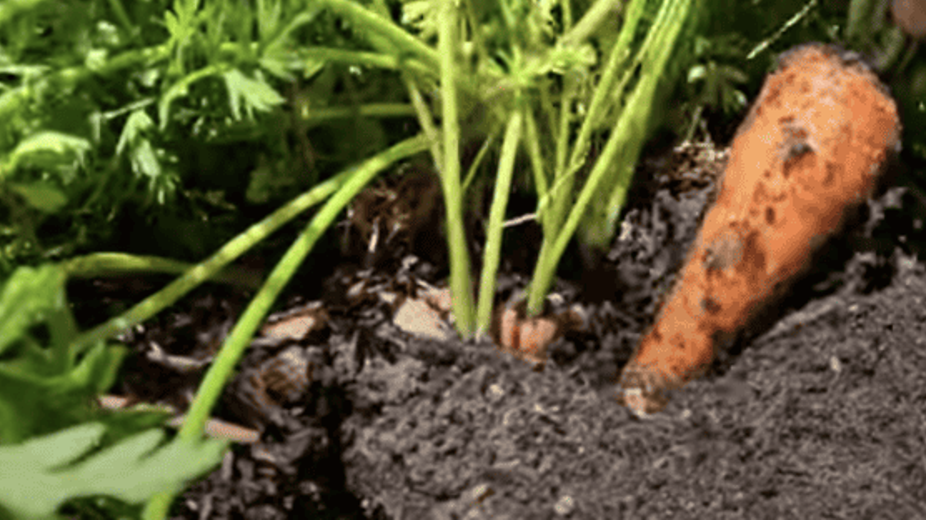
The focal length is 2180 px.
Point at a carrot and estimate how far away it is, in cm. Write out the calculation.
Pixel: (770, 212)
Endpoints: (640, 412), (865, 64)
Span in the image = √((865 - 640)² + (412 - 64)²) = 414 px
True span ≈ 13.4 cm
Distance = focal length · true span / span in the image = 2180 · 13.4 / 414 = 70.6 cm
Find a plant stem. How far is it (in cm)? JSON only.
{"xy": [443, 17], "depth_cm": 67.3}
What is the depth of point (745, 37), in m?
0.769
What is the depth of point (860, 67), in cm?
70.0
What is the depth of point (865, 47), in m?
0.701
